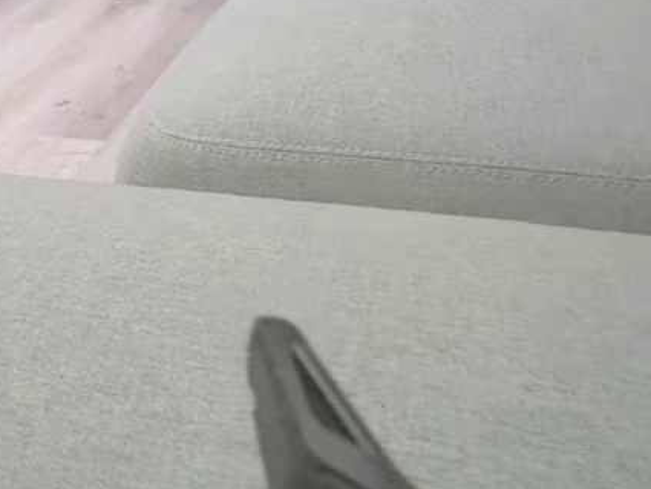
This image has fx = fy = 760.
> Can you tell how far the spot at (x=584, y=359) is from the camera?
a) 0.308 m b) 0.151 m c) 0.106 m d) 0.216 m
a
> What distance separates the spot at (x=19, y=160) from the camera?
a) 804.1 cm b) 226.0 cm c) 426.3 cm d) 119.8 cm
d
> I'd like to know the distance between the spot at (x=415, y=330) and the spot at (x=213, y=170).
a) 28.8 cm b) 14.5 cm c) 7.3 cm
a
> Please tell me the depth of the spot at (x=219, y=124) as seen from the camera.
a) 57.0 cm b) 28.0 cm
a
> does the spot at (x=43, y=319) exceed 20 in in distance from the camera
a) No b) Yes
a
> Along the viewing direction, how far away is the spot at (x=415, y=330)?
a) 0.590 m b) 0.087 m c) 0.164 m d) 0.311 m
d
